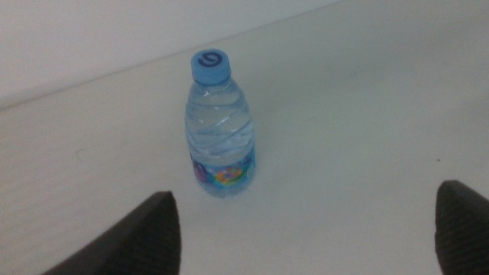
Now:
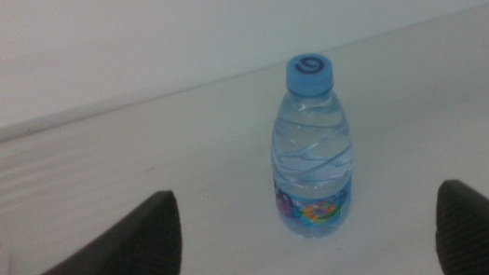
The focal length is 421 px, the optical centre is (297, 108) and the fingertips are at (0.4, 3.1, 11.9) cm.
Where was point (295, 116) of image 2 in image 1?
[202, 100]
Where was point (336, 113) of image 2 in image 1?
[235, 94]
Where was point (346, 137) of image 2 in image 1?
[246, 114]
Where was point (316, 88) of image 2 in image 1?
[216, 77]
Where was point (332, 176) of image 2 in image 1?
[236, 146]
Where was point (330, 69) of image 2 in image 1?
[227, 61]
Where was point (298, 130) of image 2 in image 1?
[205, 111]
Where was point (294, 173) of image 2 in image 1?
[205, 147]
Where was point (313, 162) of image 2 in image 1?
[220, 136]
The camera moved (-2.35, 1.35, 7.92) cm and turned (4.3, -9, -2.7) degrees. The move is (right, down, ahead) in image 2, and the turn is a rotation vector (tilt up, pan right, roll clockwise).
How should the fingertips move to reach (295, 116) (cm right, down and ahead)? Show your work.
Match in image 1: (202, 100)
Lens distortion: small
With the camera's turn undone = (202, 100) rotated by (-4.3, 9, 2.7) degrees = (269, 129)
Parallax in x = 269 - 295 = -26 px
Pixels from centre = 269 - 297 = -28 px
Depth = (focal length · move right - pixels from centre · move ahead) / parallax = (421 · (-2.35) - (-28) · 7.92) / (-26) = (-989.35 - (-221.76)) / (-26) = -767.59 / (-26) = 29.5 cm
Right of the camera = (x - centre x) · depth / focal length = (295 - 297) · 29.5 / 421 = -0.1 cm
Down from the camera = (y - centre y) · depth / focal length = (116 - 108) · 29.5 / 421 = 0.6 cm
From the fingertips = (right, down, depth) - fingertips = (-0.1, 0.6, 29.5) - (0.4, 3.1, 11.9) = (-0.5, -2.5, 17.6) cm
Between the fingers? no
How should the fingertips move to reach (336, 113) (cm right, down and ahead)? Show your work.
Match in image 1: (235, 94)
Lens distortion: small
With the camera's turn undone = (235, 94) rotated by (-4.3, 9, 2.7) degrees = (302, 124)
Parallax in x = 302 - 336 = -34 px
Pixels from centre = 302 - 297 = 5 px
Depth = (focal length · move right - pixels from centre · move ahead) / parallax = (421 · (-2.35) - 5 · 7.92) / (-34) = (-989.35 - 39.6) / (-34) = -1028.95 / (-34) = 30.3 cm
Right of the camera = (x - centre x) · depth / focal length = (336 - 297) · 30.3 / 421 = 2.8 cm
Down from the camera = (y - centre y) · depth / focal length = (113 - 108) · 30.3 / 421 = 0.4 cm
From the fingertips = (right, down, depth) - fingertips = (2.8, 0.4, 30.3) - (0.4, 3.1, 11.9) = (2.4, -2.7, 18.4) cm
Between the fingers? no
